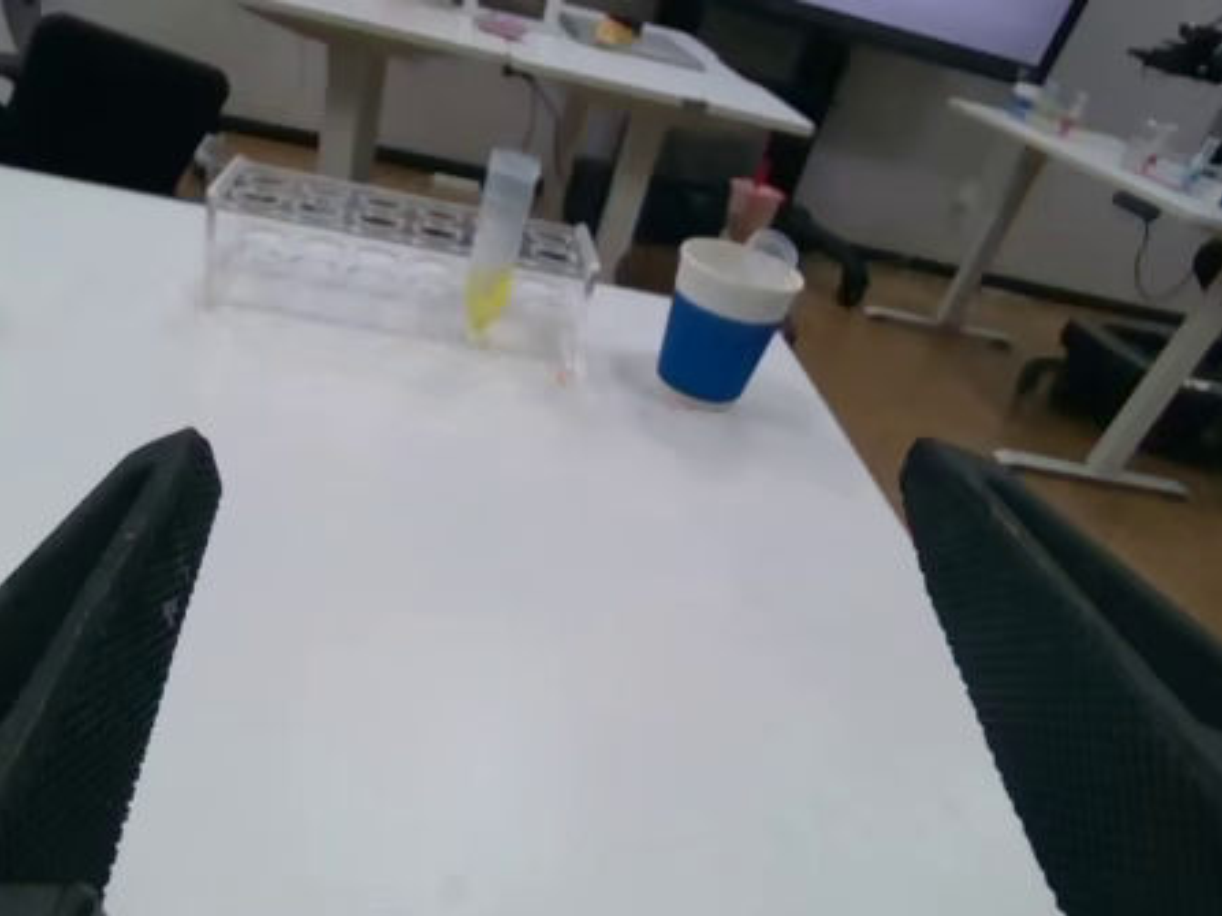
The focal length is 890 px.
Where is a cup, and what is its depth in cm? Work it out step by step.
Location: (739, 285)
Endpoints: (691, 394), (748, 249)
Apparent size = sqrt((748 - 691)^2 + (394 - 249)^2) = 156 px
Real size ≈ 9.8 cm
Distance from the camera = focal length * real size / apparent size = 890 * 9.8 / 156 = 55.9 cm
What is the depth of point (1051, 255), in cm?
357.0
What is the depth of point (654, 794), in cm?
33.0
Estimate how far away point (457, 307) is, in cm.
56.5
